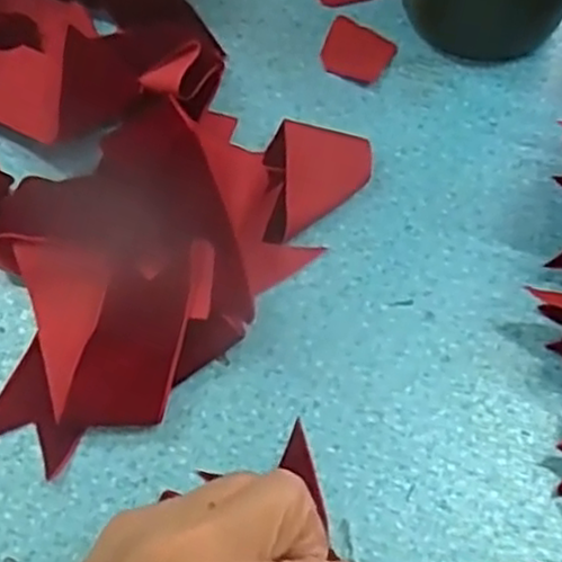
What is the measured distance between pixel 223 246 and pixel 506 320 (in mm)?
121

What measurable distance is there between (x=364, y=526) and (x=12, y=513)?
0.132 metres

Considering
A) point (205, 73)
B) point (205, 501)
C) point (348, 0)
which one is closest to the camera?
point (205, 501)

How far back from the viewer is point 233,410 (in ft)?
1.067

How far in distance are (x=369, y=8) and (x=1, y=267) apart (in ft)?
0.763

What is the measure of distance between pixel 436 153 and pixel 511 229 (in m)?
0.050

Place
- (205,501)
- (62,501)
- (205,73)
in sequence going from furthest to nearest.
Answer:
(205,73) > (62,501) > (205,501)

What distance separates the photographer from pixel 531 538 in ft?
1.004

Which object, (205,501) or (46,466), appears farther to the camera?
(46,466)

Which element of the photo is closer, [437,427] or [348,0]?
[437,427]

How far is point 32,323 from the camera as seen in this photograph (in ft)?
1.117

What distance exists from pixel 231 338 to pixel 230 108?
0.414ft

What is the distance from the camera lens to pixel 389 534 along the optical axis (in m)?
0.305

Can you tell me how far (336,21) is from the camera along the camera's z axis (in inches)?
16.31

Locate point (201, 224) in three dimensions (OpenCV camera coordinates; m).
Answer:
(-0.033, -0.024, 0.333)

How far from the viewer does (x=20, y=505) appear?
12.05 inches

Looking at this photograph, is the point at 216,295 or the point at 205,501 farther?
the point at 216,295

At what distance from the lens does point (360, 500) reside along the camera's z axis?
31.0 centimetres

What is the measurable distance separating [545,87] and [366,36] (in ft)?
0.298

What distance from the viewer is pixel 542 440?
321mm

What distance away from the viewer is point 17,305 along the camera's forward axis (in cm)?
34.3

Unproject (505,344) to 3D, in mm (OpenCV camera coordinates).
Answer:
(91, 25, 340)

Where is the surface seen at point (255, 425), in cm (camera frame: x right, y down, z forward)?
(-1.1, 5.7, 32.3)
